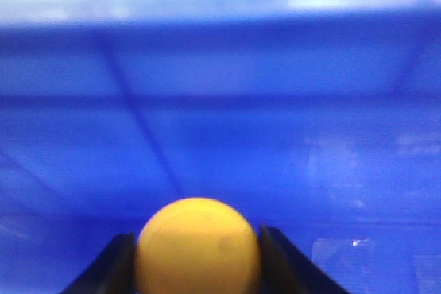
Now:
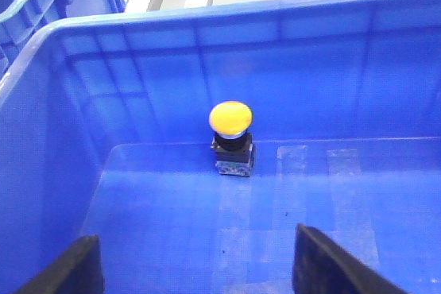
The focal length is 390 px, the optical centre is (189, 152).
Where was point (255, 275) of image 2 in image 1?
out of view
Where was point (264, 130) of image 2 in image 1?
[281, 211]
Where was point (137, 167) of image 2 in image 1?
[33, 273]
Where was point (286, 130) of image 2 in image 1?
[327, 213]
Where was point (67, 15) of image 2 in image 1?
out of view
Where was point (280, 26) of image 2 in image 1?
[406, 59]
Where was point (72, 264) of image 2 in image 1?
on the gripper
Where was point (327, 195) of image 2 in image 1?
out of view
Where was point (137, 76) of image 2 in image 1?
out of view
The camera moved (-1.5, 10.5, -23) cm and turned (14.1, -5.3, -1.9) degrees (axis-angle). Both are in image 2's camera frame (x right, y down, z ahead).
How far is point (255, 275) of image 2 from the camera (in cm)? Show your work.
In image 1: out of view, so can't triangulate
Depth by eye ≈ 34.1 cm
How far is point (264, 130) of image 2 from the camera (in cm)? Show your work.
In image 1: (281, 211)
Lens distortion: small
With the camera's turn undone = (281, 211) rotated by (-14.1, 5.3, 1.9) degrees = (325, 323)
Disparity in y = 323 - 130 = 193 px
Pixels from centre = 323 - 152 = 171 px
Depth = (focal length * move down - pixels from centre * move ahead) / disparity = (390 * 10.5 - 171 * (-23)) / 193 = (4095 - (-3933)) / 193 = 8028 / 193 = 41.6 cm
